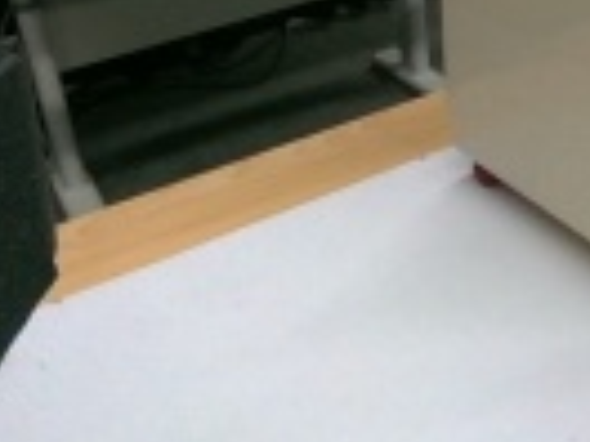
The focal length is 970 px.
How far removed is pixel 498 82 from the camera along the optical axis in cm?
42.4

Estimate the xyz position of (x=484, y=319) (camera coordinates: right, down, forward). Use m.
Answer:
(0.080, 0.041, 0.406)

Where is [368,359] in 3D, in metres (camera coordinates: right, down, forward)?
(0.031, 0.055, 0.396)

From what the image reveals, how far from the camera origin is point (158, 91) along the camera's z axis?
2.259m

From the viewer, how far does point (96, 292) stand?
0.463 metres

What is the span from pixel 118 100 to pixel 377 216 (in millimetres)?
1847

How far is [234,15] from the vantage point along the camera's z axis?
1.895 metres

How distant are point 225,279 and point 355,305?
6.5 cm

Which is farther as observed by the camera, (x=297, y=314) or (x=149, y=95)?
(x=149, y=95)

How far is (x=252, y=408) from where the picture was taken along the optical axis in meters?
0.383

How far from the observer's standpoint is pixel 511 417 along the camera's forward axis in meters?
0.357

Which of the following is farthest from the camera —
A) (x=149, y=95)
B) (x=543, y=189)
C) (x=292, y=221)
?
(x=149, y=95)

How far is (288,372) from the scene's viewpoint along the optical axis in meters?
0.397

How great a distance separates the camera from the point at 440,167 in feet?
1.686

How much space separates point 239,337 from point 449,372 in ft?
0.301

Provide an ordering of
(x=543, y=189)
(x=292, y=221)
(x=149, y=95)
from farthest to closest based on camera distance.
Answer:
(x=149, y=95)
(x=292, y=221)
(x=543, y=189)

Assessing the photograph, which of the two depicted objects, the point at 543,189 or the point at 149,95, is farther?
the point at 149,95

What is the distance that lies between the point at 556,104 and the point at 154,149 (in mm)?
1683

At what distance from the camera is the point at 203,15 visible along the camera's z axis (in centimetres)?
185.8

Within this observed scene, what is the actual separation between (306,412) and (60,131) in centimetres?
149.1

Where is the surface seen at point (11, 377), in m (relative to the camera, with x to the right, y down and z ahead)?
(-0.113, 0.062, 0.422)
